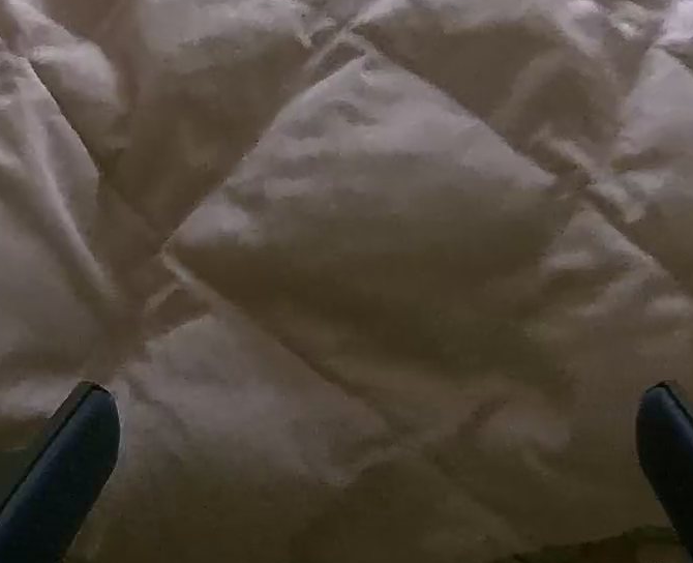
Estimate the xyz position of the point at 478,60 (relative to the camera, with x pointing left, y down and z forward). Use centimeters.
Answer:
(-3.5, -5.8, 15.8)

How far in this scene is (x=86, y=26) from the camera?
16.4cm

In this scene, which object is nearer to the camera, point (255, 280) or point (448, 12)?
point (255, 280)

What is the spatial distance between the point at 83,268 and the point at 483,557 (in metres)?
0.121

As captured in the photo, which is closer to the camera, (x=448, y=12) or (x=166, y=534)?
(x=166, y=534)

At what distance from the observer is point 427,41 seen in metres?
0.160

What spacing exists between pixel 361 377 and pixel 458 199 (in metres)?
0.046

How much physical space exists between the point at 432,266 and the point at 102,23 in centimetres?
11.6

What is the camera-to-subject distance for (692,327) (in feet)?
0.469

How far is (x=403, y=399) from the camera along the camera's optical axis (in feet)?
0.459

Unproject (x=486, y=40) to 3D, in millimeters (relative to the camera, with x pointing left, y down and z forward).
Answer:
(-38, -65, 160)

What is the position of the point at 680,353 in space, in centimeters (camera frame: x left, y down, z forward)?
(-8.2, 1.9, 14.2)

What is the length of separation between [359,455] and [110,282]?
2.72 inches

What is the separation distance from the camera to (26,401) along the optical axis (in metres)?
0.124

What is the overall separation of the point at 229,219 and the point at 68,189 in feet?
0.133

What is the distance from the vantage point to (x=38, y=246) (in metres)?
0.133

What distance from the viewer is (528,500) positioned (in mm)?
143

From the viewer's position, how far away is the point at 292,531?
13.9 cm

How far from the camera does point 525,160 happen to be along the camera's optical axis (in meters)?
0.150

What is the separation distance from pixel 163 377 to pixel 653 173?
131 mm
